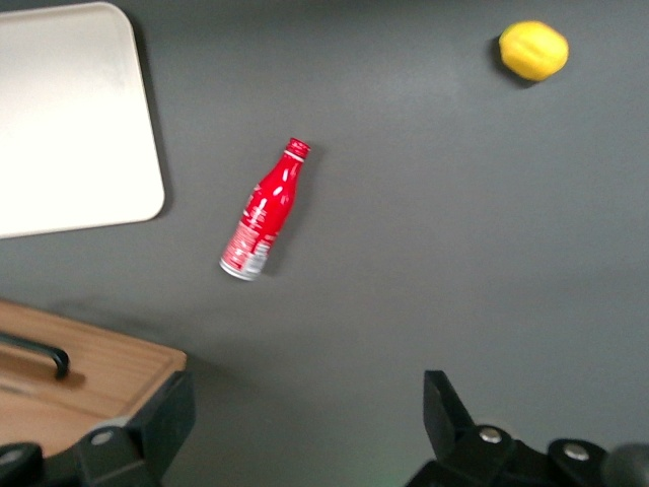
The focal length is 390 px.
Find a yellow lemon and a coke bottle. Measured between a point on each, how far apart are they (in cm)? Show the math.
Yellow lemon: pixel (533, 50), depth ≈ 45.0 cm
Coke bottle: pixel (264, 211), depth ≈ 47.3 cm
Offset across the image ≈ 36.7 cm
Depth offset = 47.3 - 45.0 = 2.3 cm
Straight-line distance = √(offset across the image² + depth offset²) = √(36.7² + 2.3²) = 36.8 cm
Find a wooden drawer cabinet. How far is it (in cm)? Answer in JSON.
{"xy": [71, 376], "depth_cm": 43.6}
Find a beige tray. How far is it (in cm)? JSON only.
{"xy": [71, 122], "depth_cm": 50.7}
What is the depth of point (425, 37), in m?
0.490
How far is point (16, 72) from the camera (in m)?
0.497
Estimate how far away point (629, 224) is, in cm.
53.2
